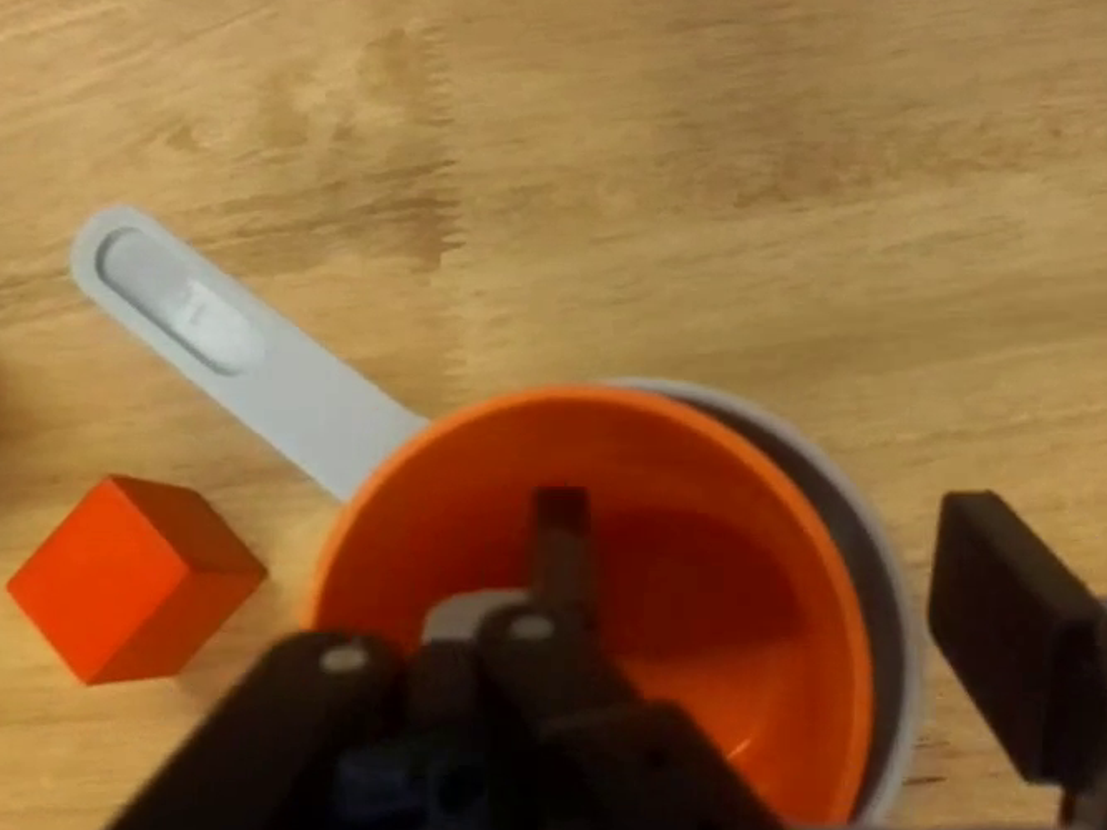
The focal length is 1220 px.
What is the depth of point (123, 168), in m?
0.290
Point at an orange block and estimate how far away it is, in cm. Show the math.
Position in the image: (135, 580)
Endpoints: (60, 655), (210, 505)
Size in the image = sqrt((210 - 60)^2 + (655 - 505)^2) = 212 px
Physical size: about 4.4 cm
Depth = focal length * physical size / size in the image = 1220 * 4.4 / 212 = 25.3 cm
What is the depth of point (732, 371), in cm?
25.0
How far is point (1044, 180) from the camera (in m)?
0.241
